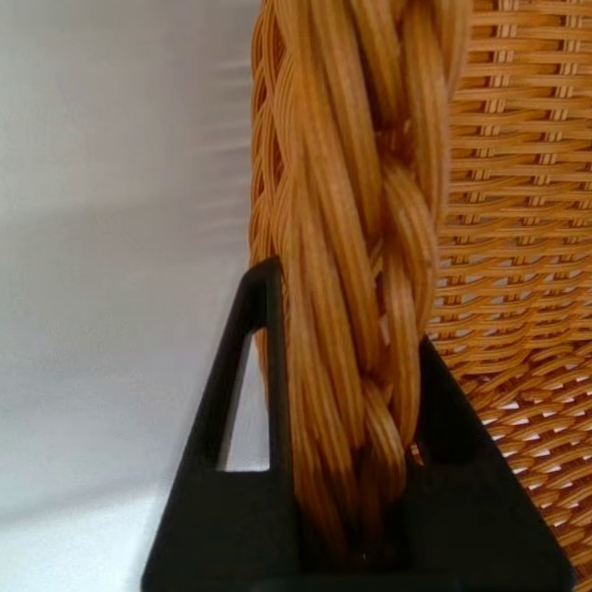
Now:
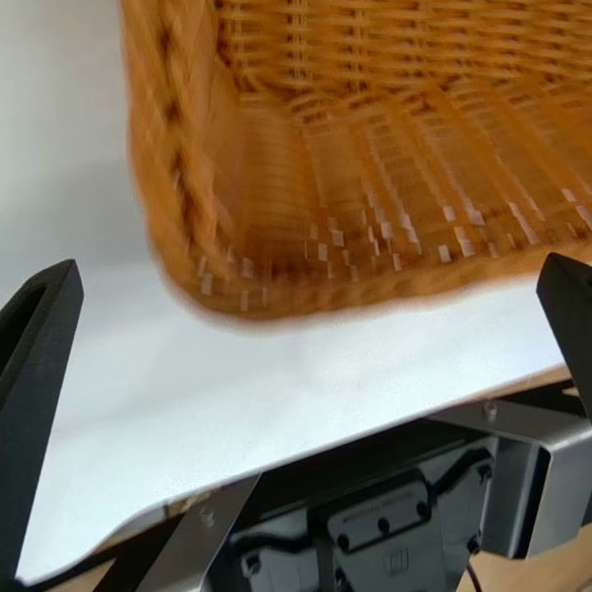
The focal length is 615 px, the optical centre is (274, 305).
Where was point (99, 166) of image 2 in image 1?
[140, 398]
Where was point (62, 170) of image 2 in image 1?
[101, 405]
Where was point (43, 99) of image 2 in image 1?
[87, 343]
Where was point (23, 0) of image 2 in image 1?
[75, 257]
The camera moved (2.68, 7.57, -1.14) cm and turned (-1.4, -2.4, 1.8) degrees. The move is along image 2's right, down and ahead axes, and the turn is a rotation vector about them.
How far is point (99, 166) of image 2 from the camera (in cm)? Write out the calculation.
Same point in image 1: (140, 398)
Lens distortion: small
Without the rotation = (140, 398) rotated by (1.4, 2.4, -1.8) degrees = (170, 386)
Disparity in y = 386 - 166 = 220 px
Pixels from centre = 386 - 305 = 81 px
Depth = (focal length × move down - pixels from centre × move ahead) / disparity = (615 × 7.57 - 81 × (-1.14)) / 220 = (4655.55 - (-92.34)) / 220 = 4747.89 / 220 = 21.6 cm
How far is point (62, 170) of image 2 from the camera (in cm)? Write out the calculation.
Same point in image 1: (101, 405)
Lens distortion: small
Without the rotation = (101, 405) rotated by (1.4, 2.4, -1.8) degrees = (132, 394)
Disparity in y = 394 - 170 = 224 px
Pixels from centre = 394 - 305 = 89 px
Depth = (focal length × move down - pixels from centre × move ahead) / disparity = (615 × 7.57 - 89 × (-1.14)) / 224 = (4655.55 - (-101.46)) / 224 = 4757.01 / 224 = 21.2 cm
